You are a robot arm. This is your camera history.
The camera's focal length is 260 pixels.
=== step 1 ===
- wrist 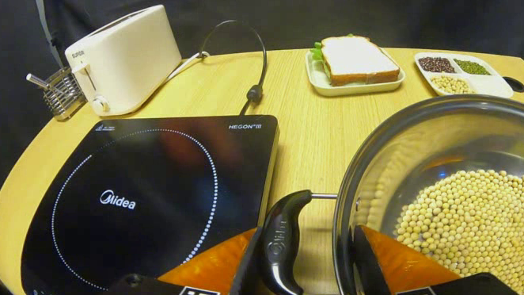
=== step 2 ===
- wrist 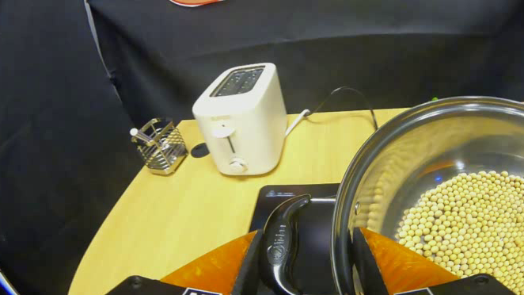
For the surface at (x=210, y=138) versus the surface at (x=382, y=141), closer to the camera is the surface at (x=382, y=141).
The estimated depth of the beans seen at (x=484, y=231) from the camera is 13.9 centimeters.
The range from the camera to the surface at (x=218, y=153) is 43.9 centimeters.
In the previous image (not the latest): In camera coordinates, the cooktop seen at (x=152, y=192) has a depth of 20.1 centimeters.
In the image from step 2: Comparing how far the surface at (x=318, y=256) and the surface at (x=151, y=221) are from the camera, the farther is the surface at (x=151, y=221).
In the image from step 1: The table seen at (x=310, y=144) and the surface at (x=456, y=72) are 28.7 centimeters apart.
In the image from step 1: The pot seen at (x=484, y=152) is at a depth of 17.8 centimeters.
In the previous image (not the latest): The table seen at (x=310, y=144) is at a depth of 27.2 centimeters.
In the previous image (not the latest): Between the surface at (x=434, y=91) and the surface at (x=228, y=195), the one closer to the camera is the surface at (x=228, y=195).
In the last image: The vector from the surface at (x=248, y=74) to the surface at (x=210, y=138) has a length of 16.5 centimeters.
